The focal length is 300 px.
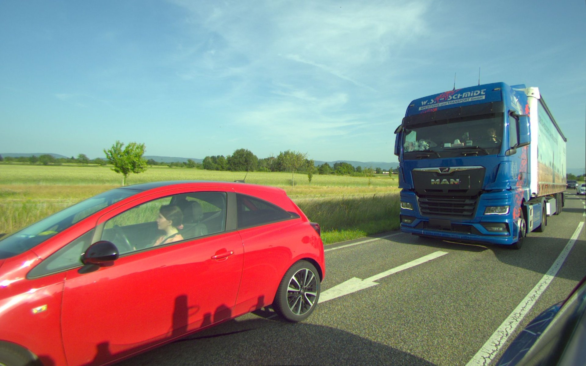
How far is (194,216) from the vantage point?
3920 mm

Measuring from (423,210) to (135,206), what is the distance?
22.0 ft

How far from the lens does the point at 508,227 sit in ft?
20.5

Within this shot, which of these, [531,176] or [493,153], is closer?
[493,153]

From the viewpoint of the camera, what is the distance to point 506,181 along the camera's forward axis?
20.2 feet

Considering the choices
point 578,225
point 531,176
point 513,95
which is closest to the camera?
point 513,95

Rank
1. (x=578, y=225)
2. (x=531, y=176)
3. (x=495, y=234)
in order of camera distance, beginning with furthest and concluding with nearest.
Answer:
(x=578, y=225), (x=531, y=176), (x=495, y=234)

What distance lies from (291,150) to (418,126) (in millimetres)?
24420

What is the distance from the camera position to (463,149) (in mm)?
6670

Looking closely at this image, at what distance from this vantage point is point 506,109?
6.32 meters

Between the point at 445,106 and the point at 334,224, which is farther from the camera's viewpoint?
the point at 334,224

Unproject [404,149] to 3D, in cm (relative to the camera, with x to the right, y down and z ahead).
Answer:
(297, -75, 781)

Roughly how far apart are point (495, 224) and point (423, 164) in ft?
6.31

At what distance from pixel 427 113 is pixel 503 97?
5.11 ft

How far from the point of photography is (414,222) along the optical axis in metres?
7.51

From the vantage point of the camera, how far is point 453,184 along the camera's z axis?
681cm

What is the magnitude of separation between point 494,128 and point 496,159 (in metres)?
1.12

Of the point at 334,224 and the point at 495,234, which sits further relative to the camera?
the point at 334,224

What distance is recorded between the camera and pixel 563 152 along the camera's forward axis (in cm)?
1417

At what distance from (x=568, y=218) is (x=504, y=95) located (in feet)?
31.6

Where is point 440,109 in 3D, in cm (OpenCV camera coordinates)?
(363, -160, 725)

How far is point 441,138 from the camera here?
8401 mm

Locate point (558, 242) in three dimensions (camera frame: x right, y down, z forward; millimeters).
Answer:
(6637, 1499, 7471)
